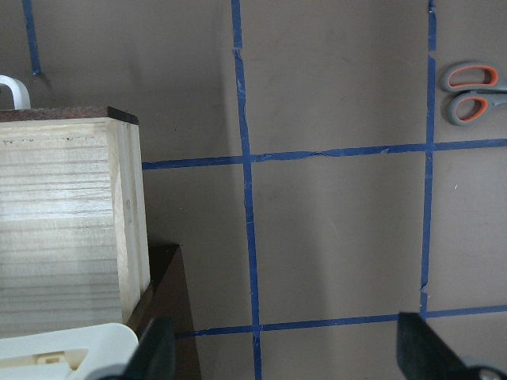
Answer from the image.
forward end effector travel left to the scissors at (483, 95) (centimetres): 31.8
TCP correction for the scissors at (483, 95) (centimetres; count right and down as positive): (+27.3, -14.2)
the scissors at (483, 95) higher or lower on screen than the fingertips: higher
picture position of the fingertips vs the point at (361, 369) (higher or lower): higher
